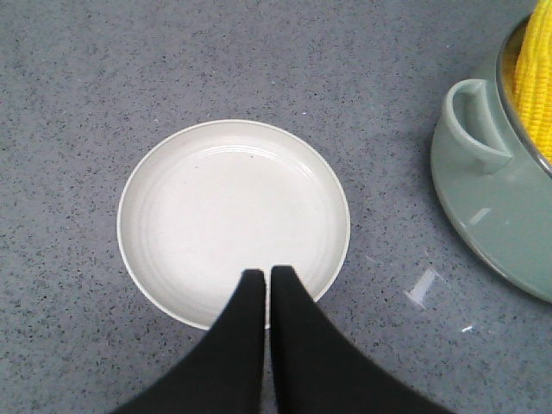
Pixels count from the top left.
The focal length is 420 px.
From where this photo was taken, how far away is the corn @ x=536, y=78? approx. 12.5 inches
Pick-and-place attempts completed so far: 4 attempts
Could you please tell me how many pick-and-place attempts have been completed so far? 4 attempts
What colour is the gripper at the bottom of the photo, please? Black
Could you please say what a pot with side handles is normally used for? It is normally used for cooking food, such as soups or boiled vegetables.
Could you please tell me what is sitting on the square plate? The plate is actually round, and there is nothing sitting on it.
